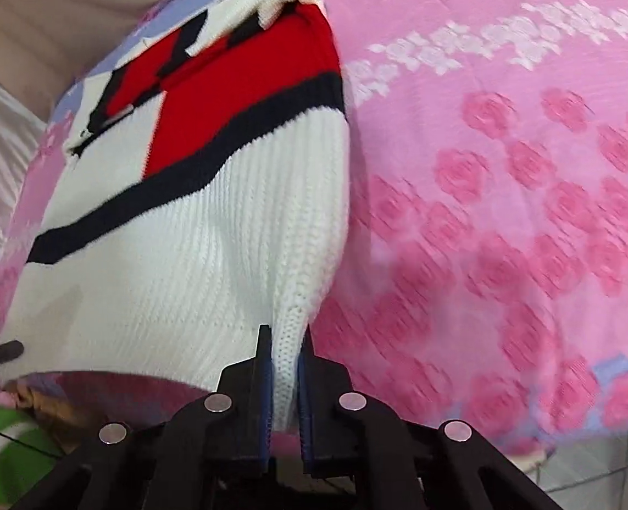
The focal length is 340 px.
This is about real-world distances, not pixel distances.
The straight-line distance between the spot at pixel 145,5 and the spot at pixel 455,228 is 34 inches.
The spot at pixel 527,83 lies at a distance from the spot at pixel 574,318 of about 6 inches.
The straight-line distance between the spot at pixel 468,406 and the spot at pixel 130,188 is 12 inches.
Measured from the camera, the farther of the spot at pixel 145,5 and the spot at pixel 527,83 is the spot at pixel 145,5.
